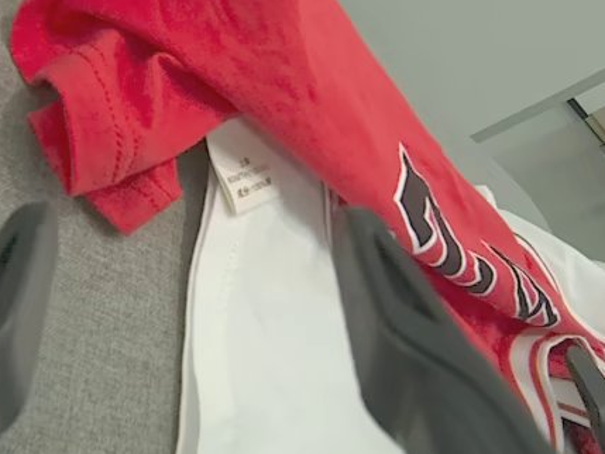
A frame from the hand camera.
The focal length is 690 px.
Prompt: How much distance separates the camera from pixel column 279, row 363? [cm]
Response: 22.3 cm

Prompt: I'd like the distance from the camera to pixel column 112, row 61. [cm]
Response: 17.2 cm

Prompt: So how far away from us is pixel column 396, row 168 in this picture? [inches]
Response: 9.7 in

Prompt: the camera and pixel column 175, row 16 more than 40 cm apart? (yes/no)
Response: no

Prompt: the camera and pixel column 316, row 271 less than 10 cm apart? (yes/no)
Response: no

